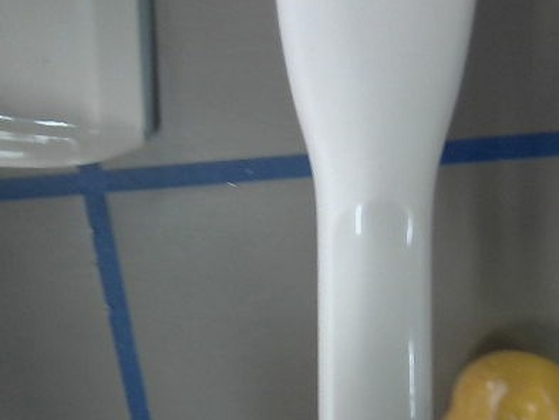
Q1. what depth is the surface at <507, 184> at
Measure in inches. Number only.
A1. 10.5

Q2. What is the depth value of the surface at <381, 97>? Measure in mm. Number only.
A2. 130

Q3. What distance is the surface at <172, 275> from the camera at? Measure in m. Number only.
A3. 0.294

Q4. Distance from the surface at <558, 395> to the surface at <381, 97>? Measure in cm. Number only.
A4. 17.8

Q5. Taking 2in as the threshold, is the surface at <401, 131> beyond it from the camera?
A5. Yes.

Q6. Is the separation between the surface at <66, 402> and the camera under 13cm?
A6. No.

